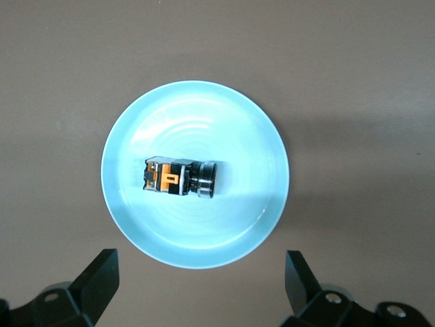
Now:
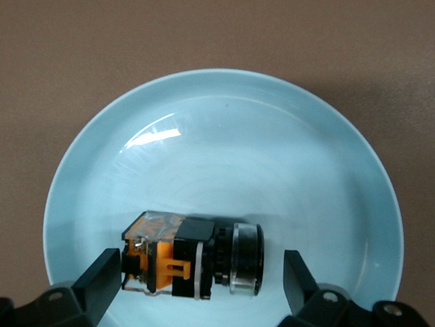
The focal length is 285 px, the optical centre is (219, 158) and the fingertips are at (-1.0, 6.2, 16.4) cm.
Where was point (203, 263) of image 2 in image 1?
[185, 176]
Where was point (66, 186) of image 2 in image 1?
[114, 141]
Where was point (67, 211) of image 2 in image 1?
[114, 153]
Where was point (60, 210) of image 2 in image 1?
[111, 152]
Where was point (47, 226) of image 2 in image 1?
[103, 159]
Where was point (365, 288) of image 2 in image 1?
[271, 204]
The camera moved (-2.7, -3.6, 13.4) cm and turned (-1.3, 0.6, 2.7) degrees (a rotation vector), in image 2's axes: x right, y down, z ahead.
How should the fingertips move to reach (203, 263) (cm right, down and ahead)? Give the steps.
In image 1: (185, 176)
Lens distortion: small
Without the rotation = (185, 176) rotated by (1.3, -0.6, -2.7) degrees = (183, 171)
Shift in y = 171 - 263 = -92 px
Pixels from centre = 171 - 158 = 13 px
Depth = (focal length × move down - pixels from centre × move ahead) / shift = (285 × (-3.6) - 13 × 13.4) / (-92) = (-1026 - 174.2) / (-92) = -1200.2 / (-92) = 13.0 cm
Right of the camera = (x - centre x) × depth / focal length = (203 - 219) × 13.0 / 285 = -0.7 cm
Down from the camera = (y - centre y) × depth / focal length = (263 - 158) × 13.0 / 285 = 4.8 cm
From the fingertips = (right, down, depth) - fingertips = (-0.7, 4.8, 13.0) - (-1.0, 6.2, 16.4) = (0.3, -1.4, -3.4) cm
Would the fingertips close on that exact spot? maybe
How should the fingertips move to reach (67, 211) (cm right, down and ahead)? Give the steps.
In image 1: (114, 153)
Lens distortion: small
Without the rotation = (114, 153) rotated by (1.3, -0.6, -2.7) degrees = (110, 152)
Shift in y = 152 - 211 = -59 px
Pixels from centre = 152 - 158 = -6 px
Depth = (focal length × move down - pixels from centre × move ahead) / shift = (285 × (-3.6) - (-6) × 13.4) / (-59) = (-1026 - (-80.4)) / (-59) = -945.6 / (-59) = 16.0 cm
Right of the camera = (x - centre x) × depth / focal length = (67 - 219) × 16.0 / 285 = -8.5 cm
Down from the camera = (y - centre y) × depth / focal length = (211 - 158) × 16.0 / 285 = 3.0 cm
From the fingertips = (right, down, depth) - fingertips = (-8.5, 3.0, 16.0) - (-1.0, 6.2, 16.4) = (-7.5, -3.2, -0.4) cm
Would the fingertips close on that exact spot? no
